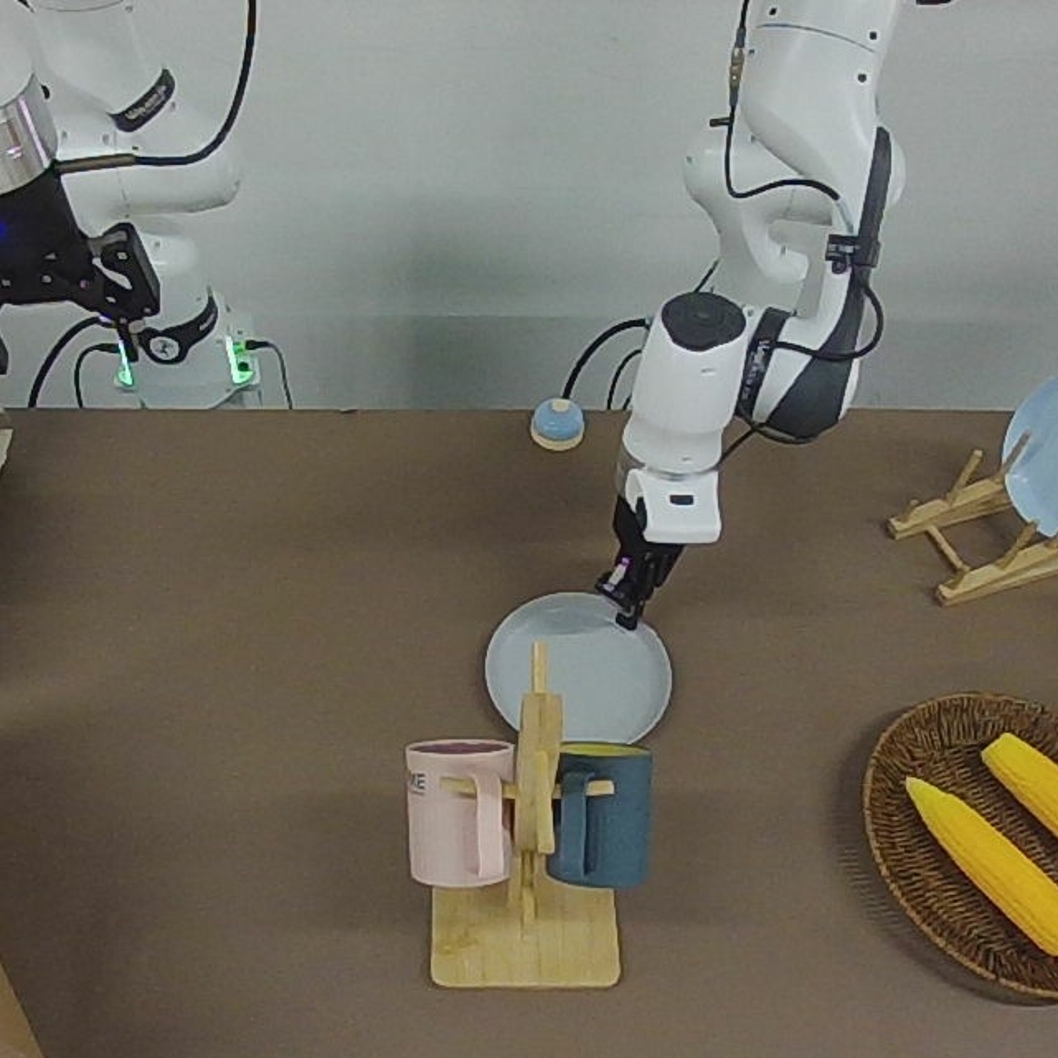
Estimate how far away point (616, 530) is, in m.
0.962
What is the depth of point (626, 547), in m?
0.958
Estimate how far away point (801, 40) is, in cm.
80.3
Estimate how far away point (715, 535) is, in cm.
87.4
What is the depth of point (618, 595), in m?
0.965
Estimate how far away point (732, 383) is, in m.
0.827
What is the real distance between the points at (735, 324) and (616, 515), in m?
0.219
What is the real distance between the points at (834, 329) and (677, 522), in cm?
21.1
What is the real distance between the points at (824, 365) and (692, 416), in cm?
12.8
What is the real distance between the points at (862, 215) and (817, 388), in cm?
14.4
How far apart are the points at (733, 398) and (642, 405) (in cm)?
7.5
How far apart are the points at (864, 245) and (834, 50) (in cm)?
15.1
